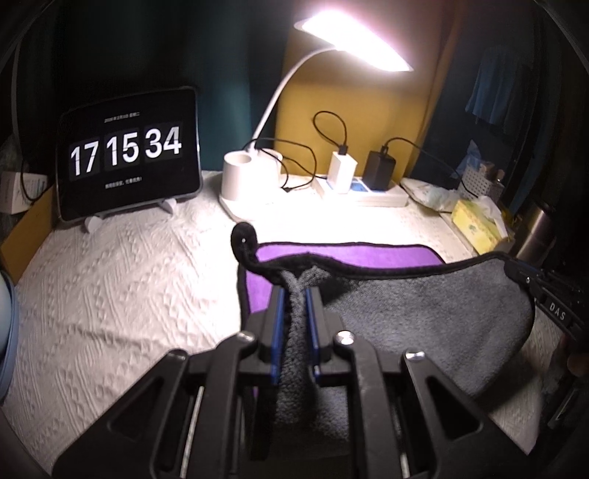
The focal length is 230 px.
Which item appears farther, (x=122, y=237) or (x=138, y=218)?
(x=138, y=218)

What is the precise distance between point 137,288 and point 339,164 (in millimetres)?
324

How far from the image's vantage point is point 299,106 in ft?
1.09

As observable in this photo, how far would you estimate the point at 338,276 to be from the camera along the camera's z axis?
0.471 feet

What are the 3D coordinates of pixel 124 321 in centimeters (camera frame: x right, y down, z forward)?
(-16.0, 7.9, 16.0)

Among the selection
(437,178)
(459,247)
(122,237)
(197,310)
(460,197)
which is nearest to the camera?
(197,310)

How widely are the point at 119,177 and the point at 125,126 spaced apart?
0.08 metres

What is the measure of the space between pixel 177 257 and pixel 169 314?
0.243ft

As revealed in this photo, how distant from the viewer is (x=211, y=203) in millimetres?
323

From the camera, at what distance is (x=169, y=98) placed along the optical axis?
26.1 centimetres

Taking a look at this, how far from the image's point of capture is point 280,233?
11.65 inches

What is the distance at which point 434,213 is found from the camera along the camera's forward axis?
0.42 m

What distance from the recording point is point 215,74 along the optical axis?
0.27 m

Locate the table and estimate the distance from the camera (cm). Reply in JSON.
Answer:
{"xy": [110, 295], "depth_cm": 17.4}

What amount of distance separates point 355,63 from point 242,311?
382 mm

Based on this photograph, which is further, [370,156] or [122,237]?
[370,156]

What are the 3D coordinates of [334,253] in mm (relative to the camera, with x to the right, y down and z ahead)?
(52, 20, 278)

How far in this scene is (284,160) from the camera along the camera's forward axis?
404 mm
